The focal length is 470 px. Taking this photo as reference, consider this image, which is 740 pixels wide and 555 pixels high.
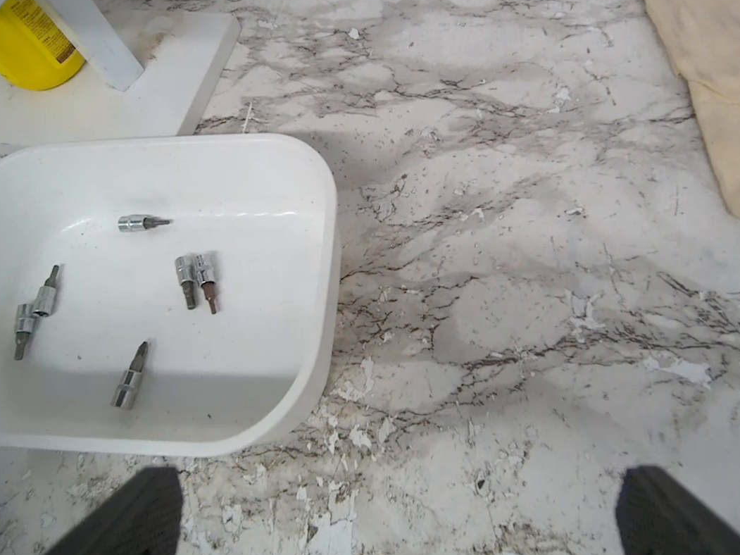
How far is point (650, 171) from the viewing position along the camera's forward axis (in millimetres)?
297

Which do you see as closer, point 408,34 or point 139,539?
point 139,539

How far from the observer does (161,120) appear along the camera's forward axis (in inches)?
14.26

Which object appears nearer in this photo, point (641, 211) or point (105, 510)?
point (105, 510)

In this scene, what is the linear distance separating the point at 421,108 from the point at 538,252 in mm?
136

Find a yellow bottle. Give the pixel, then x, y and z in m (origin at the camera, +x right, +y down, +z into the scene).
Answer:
(30,36), at (-0.251, -0.167, 0.346)

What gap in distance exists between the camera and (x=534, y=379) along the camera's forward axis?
0.264 meters

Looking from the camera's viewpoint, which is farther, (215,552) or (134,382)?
(134,382)

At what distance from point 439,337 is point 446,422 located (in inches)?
1.73

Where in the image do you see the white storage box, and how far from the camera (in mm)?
(248, 248), 321 mm

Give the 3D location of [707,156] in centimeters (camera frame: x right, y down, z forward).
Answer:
(22.1, -7.4, 29.4)

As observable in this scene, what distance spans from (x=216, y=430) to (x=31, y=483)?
113 mm

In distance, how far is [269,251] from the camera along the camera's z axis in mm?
317

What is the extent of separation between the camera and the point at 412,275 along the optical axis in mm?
298

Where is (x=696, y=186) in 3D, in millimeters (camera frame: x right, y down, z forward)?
(207, -54, 288)

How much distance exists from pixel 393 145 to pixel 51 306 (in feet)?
0.834

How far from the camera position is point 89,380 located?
30.7 cm

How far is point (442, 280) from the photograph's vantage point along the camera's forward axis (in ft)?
0.962

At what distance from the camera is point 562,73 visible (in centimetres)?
33.7
